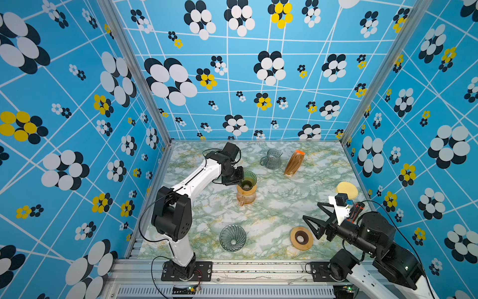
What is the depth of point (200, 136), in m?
1.254
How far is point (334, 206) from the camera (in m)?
0.552
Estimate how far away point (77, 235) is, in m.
0.607
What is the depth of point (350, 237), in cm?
53.4
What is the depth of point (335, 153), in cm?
116.1
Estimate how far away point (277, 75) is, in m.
0.933
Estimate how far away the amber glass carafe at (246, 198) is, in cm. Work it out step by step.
Opposite edges: (237, 198), (255, 198)
Actual span ≈ 9.8 cm
Span in pixels = 255 − 237 = 18 px
Focal length ≈ 180 px
Depth = focal length × actual span / span in pixels = 180 × 9.8 / 18 = 98.0 cm
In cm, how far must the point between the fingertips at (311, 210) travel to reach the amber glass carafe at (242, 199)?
39.8
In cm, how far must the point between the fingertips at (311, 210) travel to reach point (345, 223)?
11.8
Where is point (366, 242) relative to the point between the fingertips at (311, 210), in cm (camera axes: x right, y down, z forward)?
10.3, 4.8, -14.2
